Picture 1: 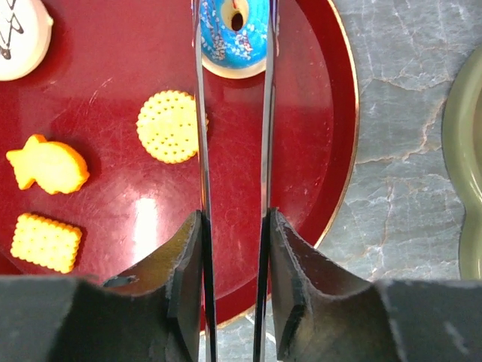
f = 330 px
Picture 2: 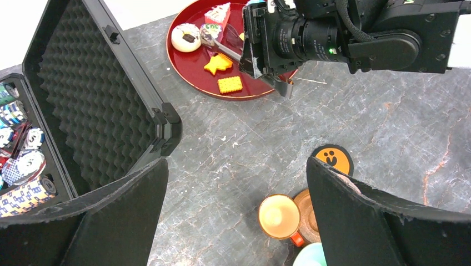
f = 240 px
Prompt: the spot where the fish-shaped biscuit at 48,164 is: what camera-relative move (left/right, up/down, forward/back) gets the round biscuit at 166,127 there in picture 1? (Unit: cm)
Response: left by 8.0, down by 2.5 and back by 0.0

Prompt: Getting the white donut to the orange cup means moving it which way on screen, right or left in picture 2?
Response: right

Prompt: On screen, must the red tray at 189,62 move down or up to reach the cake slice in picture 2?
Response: up

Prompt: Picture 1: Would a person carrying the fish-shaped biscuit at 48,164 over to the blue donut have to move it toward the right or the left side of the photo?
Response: right

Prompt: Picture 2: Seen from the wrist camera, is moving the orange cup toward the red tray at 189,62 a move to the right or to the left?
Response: left

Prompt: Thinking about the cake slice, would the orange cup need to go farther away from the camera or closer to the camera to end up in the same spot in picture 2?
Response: farther

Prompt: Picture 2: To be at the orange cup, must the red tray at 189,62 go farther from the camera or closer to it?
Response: closer

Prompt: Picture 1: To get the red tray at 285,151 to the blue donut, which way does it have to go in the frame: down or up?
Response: up

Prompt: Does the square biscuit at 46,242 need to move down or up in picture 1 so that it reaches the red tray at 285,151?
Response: up

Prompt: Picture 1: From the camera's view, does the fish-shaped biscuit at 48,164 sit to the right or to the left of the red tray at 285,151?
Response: left

